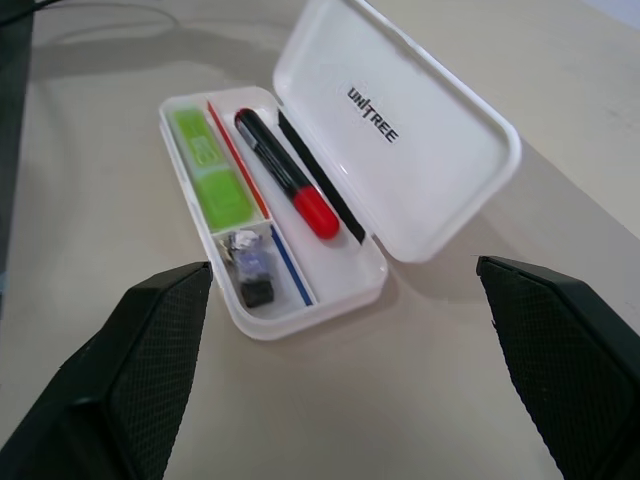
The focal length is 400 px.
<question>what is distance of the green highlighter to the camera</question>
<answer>roughly 26.2 cm</answer>
